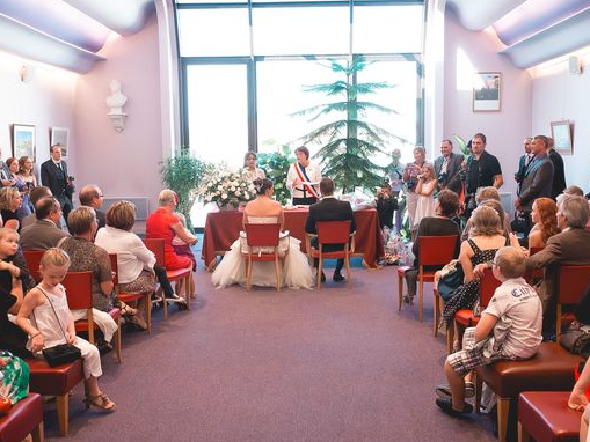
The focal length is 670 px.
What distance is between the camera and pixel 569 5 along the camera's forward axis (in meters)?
8.76

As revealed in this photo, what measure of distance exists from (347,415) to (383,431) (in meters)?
0.30

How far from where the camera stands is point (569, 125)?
10.3 meters

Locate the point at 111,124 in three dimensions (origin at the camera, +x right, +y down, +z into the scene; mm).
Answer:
(-3445, -1821, 12690)

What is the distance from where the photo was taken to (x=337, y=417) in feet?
13.2

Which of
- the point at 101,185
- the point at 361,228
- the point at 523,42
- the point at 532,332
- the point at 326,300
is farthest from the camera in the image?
the point at 101,185

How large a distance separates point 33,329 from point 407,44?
10523 millimetres

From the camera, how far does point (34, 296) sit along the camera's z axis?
12.4 ft

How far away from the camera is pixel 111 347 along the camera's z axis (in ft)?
17.2

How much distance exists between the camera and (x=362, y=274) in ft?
28.4

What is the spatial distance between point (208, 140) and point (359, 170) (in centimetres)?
332

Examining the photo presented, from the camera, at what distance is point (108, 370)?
4987 mm

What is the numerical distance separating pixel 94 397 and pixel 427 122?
32.2 ft

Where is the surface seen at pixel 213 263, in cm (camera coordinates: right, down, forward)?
(-109, 57, 905)

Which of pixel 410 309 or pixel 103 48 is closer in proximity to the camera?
pixel 410 309

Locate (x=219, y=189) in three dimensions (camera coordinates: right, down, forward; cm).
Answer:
(-100, -42, 890)

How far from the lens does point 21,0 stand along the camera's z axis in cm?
885

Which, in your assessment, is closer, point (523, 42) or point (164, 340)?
point (164, 340)

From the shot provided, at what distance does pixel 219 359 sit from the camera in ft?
17.1

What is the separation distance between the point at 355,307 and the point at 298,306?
0.60 metres

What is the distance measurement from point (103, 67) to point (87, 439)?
10011 millimetres

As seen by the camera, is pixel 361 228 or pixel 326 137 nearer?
pixel 361 228

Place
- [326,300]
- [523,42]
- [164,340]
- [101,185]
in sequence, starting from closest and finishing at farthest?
1. [164,340]
2. [326,300]
3. [523,42]
4. [101,185]
